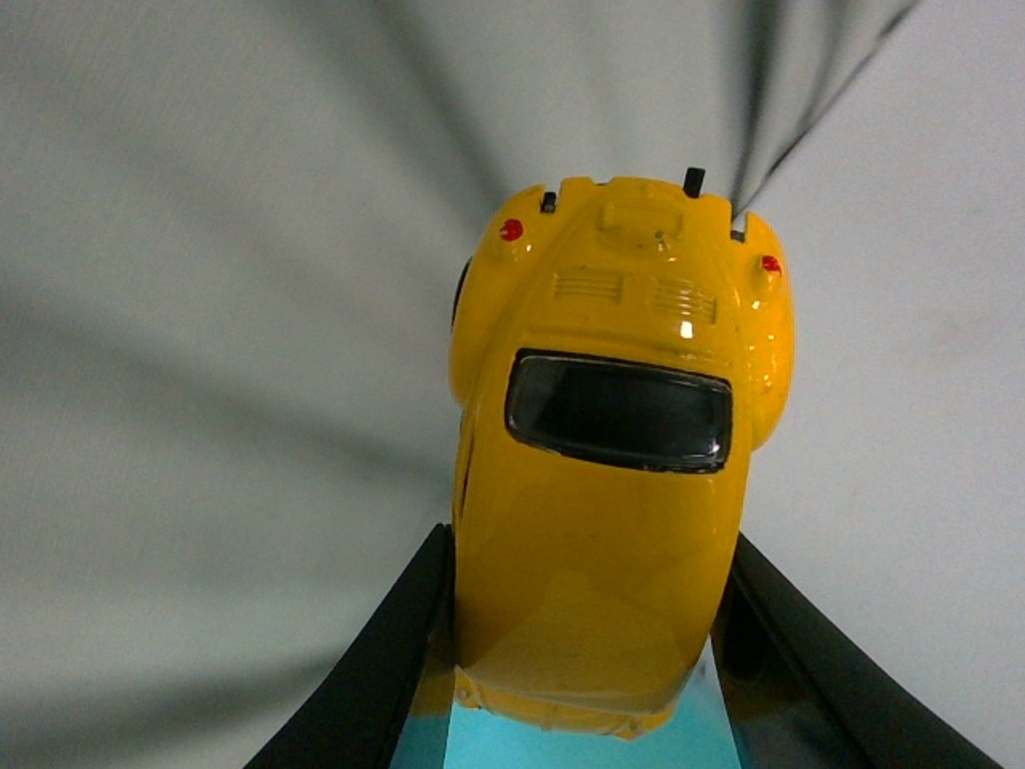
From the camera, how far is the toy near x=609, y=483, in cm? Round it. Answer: 7
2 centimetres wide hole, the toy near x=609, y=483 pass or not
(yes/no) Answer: No.
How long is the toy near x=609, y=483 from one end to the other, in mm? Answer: 75
